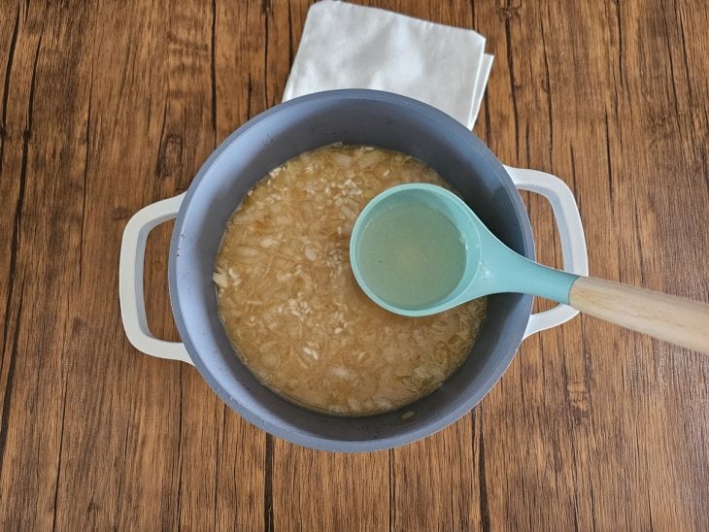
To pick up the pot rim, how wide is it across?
0.241 m.
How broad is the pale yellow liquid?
0.073 m.
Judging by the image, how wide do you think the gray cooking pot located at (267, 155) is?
0.251 m.
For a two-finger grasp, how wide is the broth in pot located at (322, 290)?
0.195 m.
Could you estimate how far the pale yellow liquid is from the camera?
0.653 m.
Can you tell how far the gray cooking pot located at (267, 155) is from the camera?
0.668 m.
